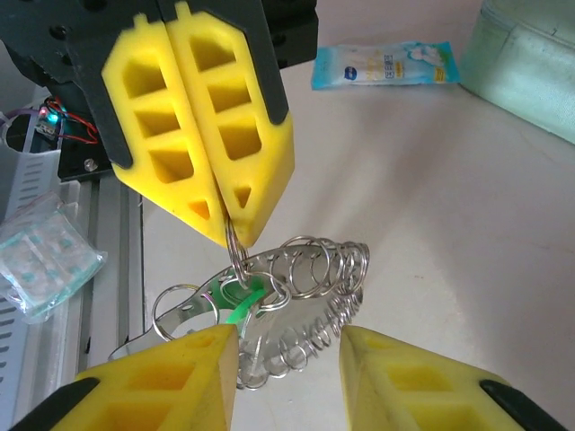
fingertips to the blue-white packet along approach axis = 15.7 in
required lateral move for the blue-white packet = right
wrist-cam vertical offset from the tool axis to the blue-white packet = up: 1.8 in
